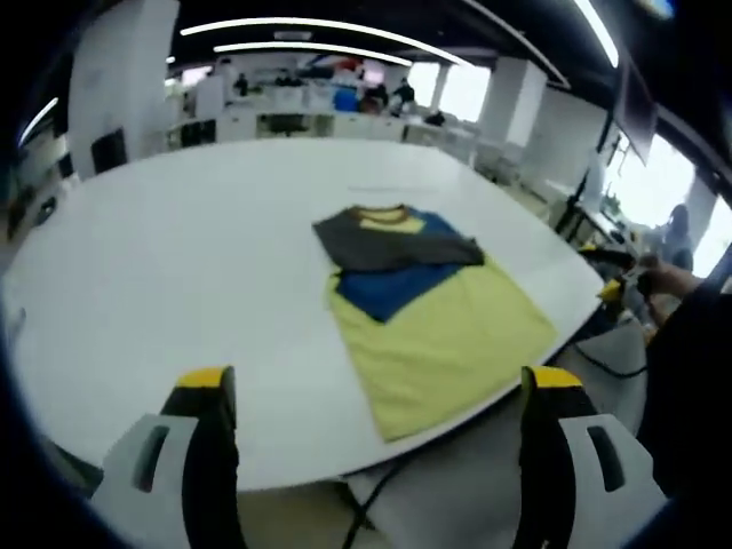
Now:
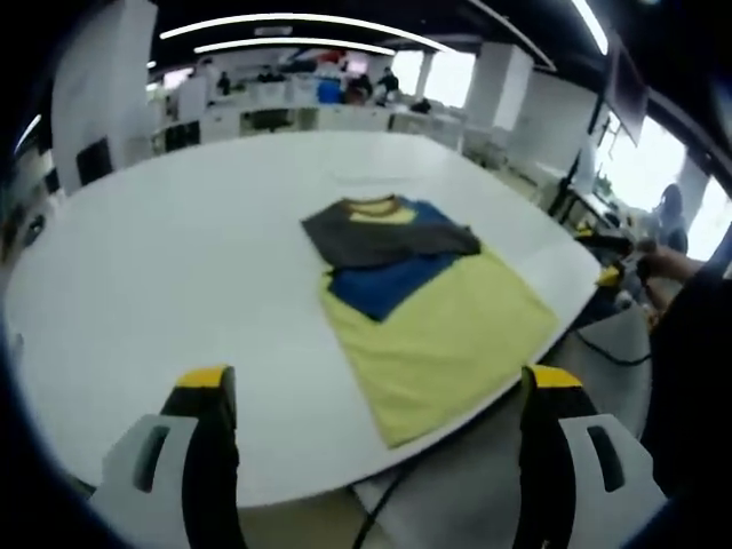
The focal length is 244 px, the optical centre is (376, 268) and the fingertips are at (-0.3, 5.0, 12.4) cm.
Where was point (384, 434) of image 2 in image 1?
[381, 429]
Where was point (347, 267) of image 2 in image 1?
[354, 270]
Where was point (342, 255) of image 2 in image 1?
[350, 259]
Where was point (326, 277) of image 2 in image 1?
[334, 278]
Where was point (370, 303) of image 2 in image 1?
[374, 305]
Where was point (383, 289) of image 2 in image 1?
[388, 293]
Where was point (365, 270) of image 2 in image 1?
[372, 274]
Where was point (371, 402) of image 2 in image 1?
[370, 399]
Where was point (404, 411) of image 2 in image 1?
[402, 409]
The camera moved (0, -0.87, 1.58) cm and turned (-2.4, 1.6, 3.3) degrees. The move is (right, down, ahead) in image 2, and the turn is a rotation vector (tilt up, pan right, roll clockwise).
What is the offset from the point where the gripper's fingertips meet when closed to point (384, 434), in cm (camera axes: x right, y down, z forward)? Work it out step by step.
In image 1: (381, 429)
Lens distortion: too large to triangulate
Depth ≈ 20.1 cm
Right of the camera ≈ 0.8 cm
Down from the camera ≈ 16.5 cm
Offset = (right, down, depth) - fingertips = (0.8, 16.5, 20.1) - (-0.3, 5.0, 12.4) = (1.1, 11.5, 7.7) cm
Would closing now pinch that exact spot? no
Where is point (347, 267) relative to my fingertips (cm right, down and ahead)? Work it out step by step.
In image 1: (354, 270)
Lens distortion: small
Without the rotation = (354, 270) rotated by (2.4, -1.6, -3.3) degrees = (347, 261)
Shift in y = 261 - 267 = -6 px, too small to triangulate
Depth ≈ 35.0 cm
Right of the camera = (x - centre x) * depth / focal length = (347 - 376) * 35.0 / 244 = -4.2 cm
Down from the camera = (y - centre y) * depth / focal length = (267 - 268) * 35.0 / 244 = -0.1 cm
Offset = (right, down, depth) - fingertips = (-4.2, -0.1, 35.0) - (-0.3, 5.0, 12.4) = (-3.9, -5.1, 22.6) cm
Would closing now pinch that exact spot? no
